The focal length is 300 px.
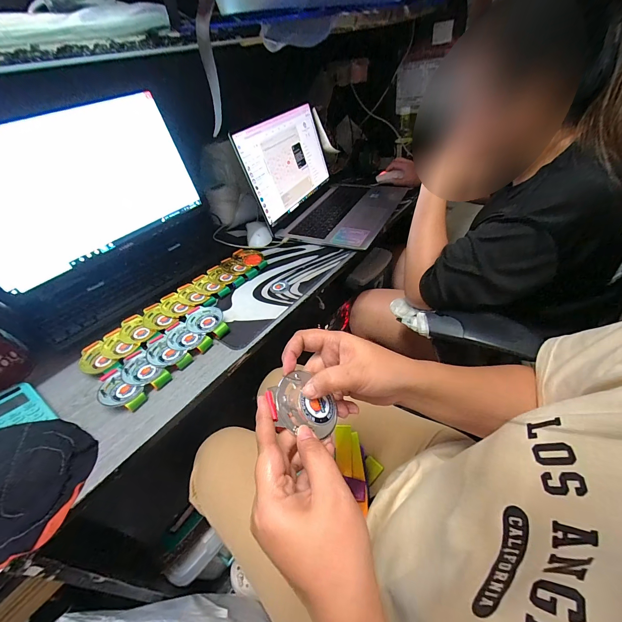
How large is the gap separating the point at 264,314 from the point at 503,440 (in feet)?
1.329

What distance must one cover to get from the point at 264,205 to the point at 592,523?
72.8cm

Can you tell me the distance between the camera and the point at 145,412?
16.67 inches

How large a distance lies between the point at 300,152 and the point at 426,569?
884 millimetres

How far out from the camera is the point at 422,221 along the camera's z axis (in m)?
0.542

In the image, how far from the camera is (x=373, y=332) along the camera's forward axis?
748 mm

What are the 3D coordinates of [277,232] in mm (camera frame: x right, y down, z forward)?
(-85, -198, 752)

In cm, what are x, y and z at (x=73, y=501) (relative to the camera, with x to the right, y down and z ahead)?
(-27.5, 22.0, 34.4)

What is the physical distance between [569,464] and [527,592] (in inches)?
3.27

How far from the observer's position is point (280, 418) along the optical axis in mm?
249

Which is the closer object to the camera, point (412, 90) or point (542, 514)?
point (542, 514)

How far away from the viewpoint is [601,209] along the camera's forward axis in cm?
41.5

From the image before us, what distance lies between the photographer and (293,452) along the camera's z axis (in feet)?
0.814

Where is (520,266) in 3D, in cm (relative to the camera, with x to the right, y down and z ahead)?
(31.7, -6.7, 44.9)

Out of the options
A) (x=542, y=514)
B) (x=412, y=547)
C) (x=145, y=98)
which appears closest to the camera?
(x=542, y=514)

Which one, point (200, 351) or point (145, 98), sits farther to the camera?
point (145, 98)

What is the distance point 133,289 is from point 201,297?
16.1 cm

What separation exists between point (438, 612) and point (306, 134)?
3.200 ft

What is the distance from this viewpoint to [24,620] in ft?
1.202

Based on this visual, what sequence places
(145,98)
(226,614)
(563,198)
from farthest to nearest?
(145,98) → (226,614) → (563,198)

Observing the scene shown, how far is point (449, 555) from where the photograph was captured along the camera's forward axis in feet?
0.770

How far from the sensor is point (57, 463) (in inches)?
14.53
